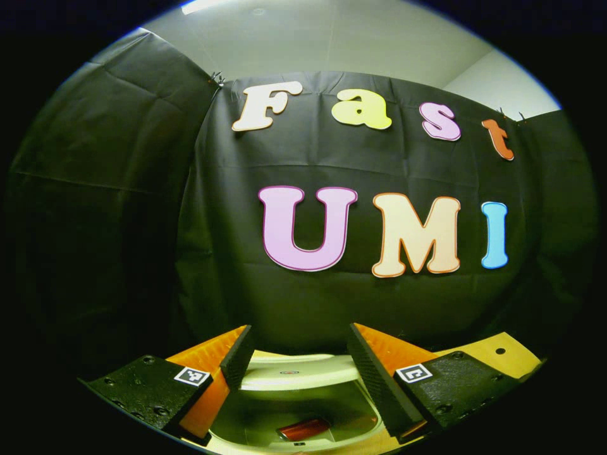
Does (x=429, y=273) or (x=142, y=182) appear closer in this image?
(x=142, y=182)

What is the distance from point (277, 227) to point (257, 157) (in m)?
0.29

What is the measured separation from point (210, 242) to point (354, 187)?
0.56 m

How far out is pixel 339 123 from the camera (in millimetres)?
620

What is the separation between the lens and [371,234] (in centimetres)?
58.9

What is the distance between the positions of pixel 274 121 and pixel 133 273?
775 mm

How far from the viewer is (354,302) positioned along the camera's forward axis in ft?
1.98

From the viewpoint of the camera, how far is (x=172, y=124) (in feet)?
1.67

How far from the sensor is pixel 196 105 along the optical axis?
0.59m

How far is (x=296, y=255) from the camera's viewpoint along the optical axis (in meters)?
0.62

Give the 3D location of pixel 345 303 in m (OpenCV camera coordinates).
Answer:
(0.140, 0.285, 0.607)

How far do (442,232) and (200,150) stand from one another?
973mm

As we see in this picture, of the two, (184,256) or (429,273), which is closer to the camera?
(429,273)

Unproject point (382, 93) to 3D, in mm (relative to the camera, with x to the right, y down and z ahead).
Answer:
(327, -624, 599)

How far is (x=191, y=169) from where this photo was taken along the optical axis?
68.0cm

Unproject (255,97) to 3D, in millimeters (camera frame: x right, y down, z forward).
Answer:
(-199, -630, 666)

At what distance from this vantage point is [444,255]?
0.55 m

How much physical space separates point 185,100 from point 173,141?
211 millimetres

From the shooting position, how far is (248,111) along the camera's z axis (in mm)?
666

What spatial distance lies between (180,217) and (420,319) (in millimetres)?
1002
